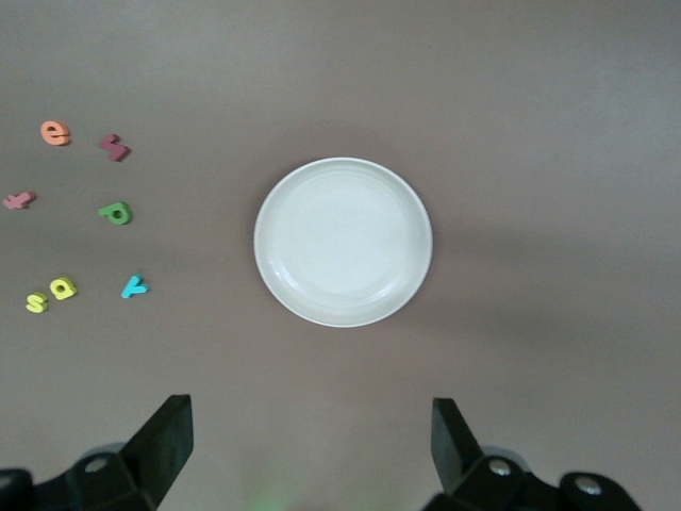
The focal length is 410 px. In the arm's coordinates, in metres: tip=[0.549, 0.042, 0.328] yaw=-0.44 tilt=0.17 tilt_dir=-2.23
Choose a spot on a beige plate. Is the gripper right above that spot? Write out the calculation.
Beige plate: pixel (344, 242)
Spot straight below the gripper: (341, 229)
Offset right in the image: about 0.003 m
Offset up in the image: about -0.015 m
Image right, in the arm's axes = (cos(yaw), sin(yaw)) = (cos(-0.44), sin(-0.44)) = (0.905, -0.426)
Image up, in the arm's axes = (-sin(yaw), cos(yaw)) = (0.426, 0.905)
Move = offset right * image right + offset up * image up = 0.003 * (0.905, -0.426) + (-0.015) * (0.426, 0.905) = (-0.004, -0.015) m
New position = tip + move = (0.549, 0.042) + (-0.004, -0.015) = (0.545, 0.027) m
Length of the move = sqrt((-0.004)^2 + (-0.015)^2) = 0.016 m
Lined up (within 0.02 m)? 0.016 < 0.02, so yes
